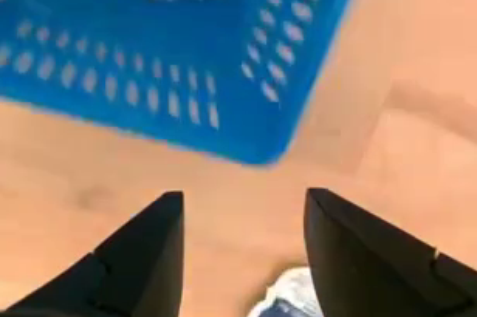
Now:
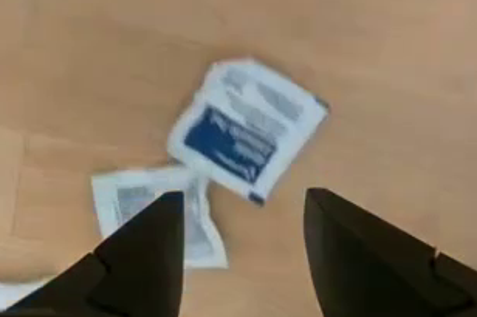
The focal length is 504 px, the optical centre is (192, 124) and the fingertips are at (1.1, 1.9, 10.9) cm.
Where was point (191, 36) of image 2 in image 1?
[271, 249]
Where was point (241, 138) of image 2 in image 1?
out of view
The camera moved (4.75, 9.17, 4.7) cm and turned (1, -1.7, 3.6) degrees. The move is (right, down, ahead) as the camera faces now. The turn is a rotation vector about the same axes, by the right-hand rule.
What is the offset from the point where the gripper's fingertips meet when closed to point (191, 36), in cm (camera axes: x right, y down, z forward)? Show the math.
Same point in image 1: (271, 249)
Lens distortion: small
Corrected for the turn = (271, 249) rotated by (-1, 1.7, -3.6) degrees = (295, 253)
Parallax in y = 253 − 36 = 217 px
Pixels from centre = 253 − 124 = 129 px
Depth = (focal length × move down − pixels from centre × move ahead) ÷ parallax = (504 × 9.17 − 129 × 4.7) ÷ 217 = (4621.68 − 606.3) ÷ 217 = 4015.38 ÷ 217 = 18.5 cm
Right of the camera = (x − centre x) × depth ÷ focal length = (191 − 192) × 18.5 ÷ 504 = 0.0 cm
Down from the camera = (y − centre y) × depth ÷ focal length = (36 − 124) × 18.5 ÷ 504 = -3.2 cm
Offset = (right, down, depth) − fingertips = (0.0, -3.2, 18.5) − (1.1, 1.9, 10.9) = (-1.1, -5.1, 7.6) cm
Between the fingers? no
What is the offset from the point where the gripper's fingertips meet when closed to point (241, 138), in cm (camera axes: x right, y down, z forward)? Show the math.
Same point in image 1: out of view, so can't triangulate
Estimated depth ≈ 19.7 cm
Right of the camera = (x − centre x) × depth ÷ focal length = (241 − 192) × 19.7 ÷ 504 = 1.9 cm
Down from the camera = (y − centre y) × depth ÷ focal length = (138 − 124) × 19.7 ÷ 504 = 0.5 cm
Offset = (right, down, depth) − fingertips = (1.9, 0.5, 19.7) − (1.1, 1.9, 10.9) = (0.8, -1.4, 8.8) cm
Between the fingers? no
